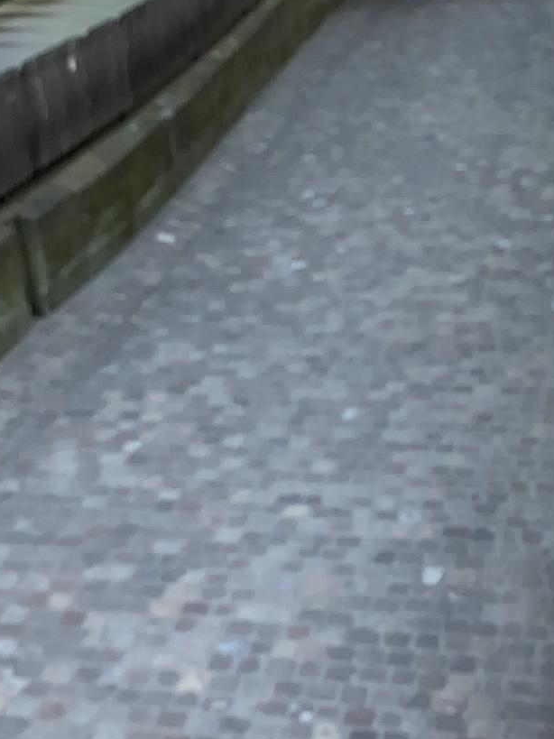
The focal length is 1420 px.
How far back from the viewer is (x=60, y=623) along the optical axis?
489 cm

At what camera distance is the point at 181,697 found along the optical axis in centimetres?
445

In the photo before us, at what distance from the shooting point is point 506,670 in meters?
4.44

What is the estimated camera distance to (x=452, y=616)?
187 inches
